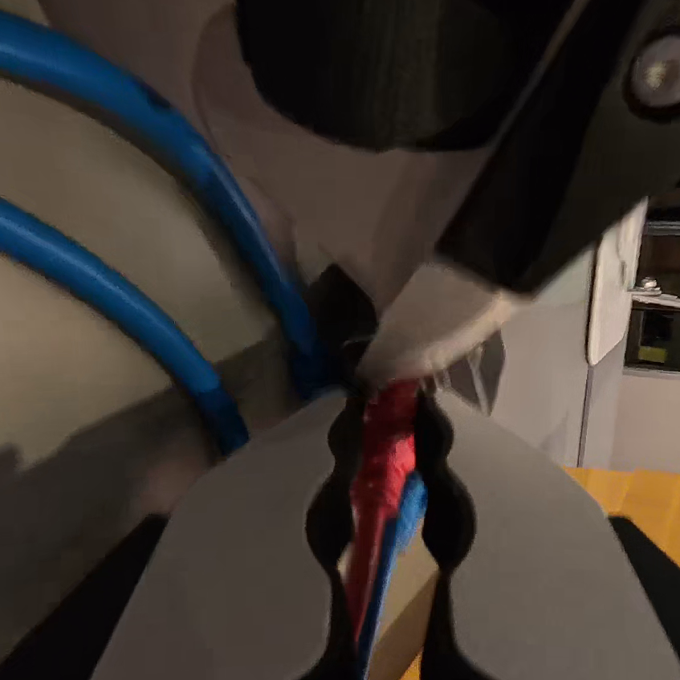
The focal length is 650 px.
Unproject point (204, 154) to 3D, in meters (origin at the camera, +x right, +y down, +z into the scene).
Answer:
(-0.022, -0.030, 0.119)

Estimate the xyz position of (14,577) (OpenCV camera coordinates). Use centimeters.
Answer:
(-4.9, 3.7, 9.8)

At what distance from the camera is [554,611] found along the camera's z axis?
0.240ft

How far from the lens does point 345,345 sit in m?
0.155

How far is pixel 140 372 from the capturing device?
0.116 meters

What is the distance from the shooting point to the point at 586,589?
0.076 metres

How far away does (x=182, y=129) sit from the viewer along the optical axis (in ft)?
0.378

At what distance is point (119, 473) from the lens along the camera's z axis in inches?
4.46

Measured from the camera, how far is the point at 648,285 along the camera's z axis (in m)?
0.508

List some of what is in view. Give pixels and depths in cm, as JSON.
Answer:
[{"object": "red ethernet plug", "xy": [392, 437], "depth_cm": 13.4}]

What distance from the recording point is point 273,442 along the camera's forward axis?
0.113 meters
